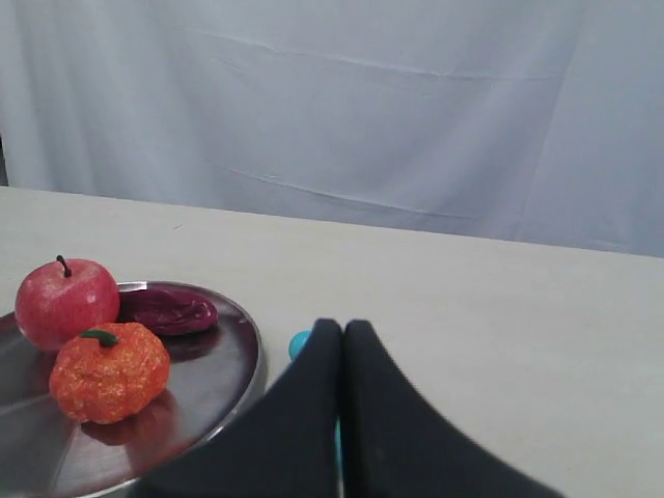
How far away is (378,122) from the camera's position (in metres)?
1.034

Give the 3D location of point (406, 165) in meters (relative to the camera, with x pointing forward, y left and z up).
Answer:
(1.059, -0.156, 0.131)

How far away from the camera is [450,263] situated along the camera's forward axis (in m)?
0.617

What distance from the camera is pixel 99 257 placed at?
24.68 inches

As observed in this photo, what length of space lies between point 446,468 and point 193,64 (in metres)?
1.092

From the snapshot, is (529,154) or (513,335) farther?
(529,154)

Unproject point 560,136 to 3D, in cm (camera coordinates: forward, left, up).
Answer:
(93.5, -41.7, 16.7)

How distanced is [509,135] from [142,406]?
816mm

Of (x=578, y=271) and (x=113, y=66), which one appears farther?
(x=113, y=66)

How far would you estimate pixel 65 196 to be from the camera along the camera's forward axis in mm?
814

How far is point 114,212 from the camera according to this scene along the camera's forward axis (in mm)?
756

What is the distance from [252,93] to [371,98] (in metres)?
0.248

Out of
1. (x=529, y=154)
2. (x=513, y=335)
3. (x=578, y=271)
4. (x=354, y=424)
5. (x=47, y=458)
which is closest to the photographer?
(x=354, y=424)

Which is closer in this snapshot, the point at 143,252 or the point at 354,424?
the point at 354,424

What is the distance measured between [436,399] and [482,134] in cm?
69.0

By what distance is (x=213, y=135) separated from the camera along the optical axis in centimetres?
111.2

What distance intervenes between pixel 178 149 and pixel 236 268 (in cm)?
62.1

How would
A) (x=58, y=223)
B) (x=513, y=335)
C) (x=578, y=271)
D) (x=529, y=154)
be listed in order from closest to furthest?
(x=513, y=335)
(x=578, y=271)
(x=58, y=223)
(x=529, y=154)

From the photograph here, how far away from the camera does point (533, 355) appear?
46.2cm

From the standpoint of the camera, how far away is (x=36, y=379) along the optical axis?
422 millimetres

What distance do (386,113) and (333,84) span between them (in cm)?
12.0

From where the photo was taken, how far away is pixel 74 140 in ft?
3.706

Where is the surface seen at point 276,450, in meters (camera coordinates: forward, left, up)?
(0.064, 0.007, -0.028)
